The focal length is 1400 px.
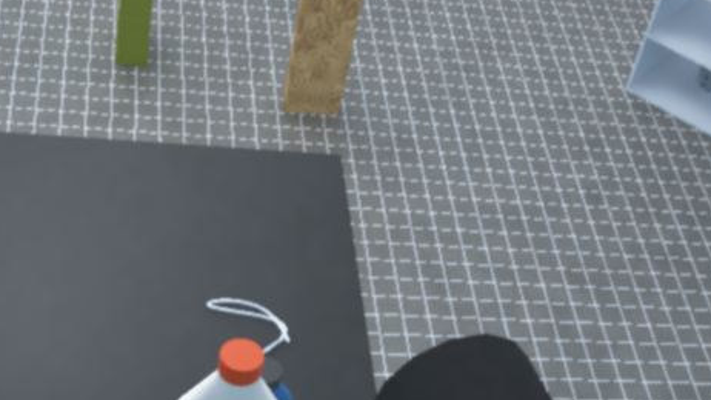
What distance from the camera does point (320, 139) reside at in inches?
104.58

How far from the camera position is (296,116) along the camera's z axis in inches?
106.20

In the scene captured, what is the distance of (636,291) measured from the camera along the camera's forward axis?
2.48 meters

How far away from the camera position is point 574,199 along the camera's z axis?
2650 mm

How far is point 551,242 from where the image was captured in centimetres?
254.2

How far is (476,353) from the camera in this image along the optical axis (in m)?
0.67
